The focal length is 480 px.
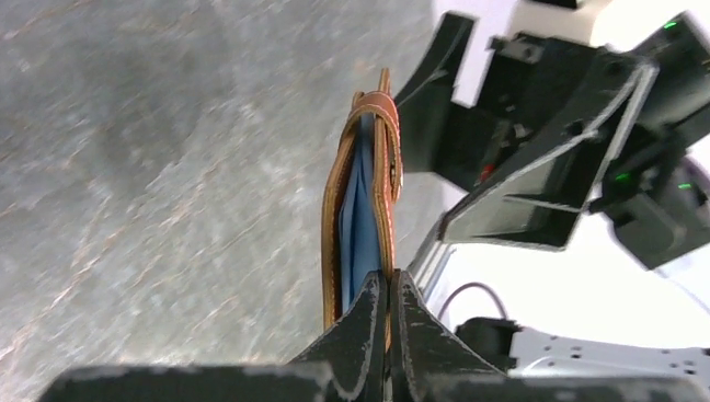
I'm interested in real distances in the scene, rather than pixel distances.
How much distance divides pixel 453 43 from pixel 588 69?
8.6 cm

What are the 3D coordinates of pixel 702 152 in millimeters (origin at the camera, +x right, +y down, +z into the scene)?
(468, -66, 600)

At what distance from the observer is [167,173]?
0.849 feet

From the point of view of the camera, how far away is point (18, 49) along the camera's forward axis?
19.3 centimetres

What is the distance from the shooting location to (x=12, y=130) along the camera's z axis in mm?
192

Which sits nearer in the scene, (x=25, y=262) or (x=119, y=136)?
(x=25, y=262)

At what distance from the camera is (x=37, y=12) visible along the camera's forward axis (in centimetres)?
19.8

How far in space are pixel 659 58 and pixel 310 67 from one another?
243 mm

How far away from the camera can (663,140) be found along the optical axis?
11.90 inches

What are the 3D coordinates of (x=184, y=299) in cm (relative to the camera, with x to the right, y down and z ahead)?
(-9.6, 5.6, 27.4)

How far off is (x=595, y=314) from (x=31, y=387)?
0.808 m

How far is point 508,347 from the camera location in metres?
0.505

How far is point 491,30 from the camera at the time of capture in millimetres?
658

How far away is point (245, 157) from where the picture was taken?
12.42 inches

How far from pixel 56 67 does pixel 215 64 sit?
9.4 centimetres

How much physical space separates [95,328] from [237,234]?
10.3 centimetres

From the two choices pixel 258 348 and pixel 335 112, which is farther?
pixel 335 112

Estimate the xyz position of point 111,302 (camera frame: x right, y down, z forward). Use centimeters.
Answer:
(-11.5, 4.9, 23.3)

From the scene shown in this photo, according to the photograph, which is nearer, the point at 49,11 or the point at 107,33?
the point at 49,11

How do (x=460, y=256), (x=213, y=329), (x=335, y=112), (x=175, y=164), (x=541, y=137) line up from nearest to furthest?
(x=541, y=137)
(x=175, y=164)
(x=213, y=329)
(x=335, y=112)
(x=460, y=256)

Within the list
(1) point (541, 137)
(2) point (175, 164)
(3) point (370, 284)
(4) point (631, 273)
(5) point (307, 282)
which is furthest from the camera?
(4) point (631, 273)

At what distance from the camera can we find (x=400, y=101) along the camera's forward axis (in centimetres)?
27.8

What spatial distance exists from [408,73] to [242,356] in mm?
394
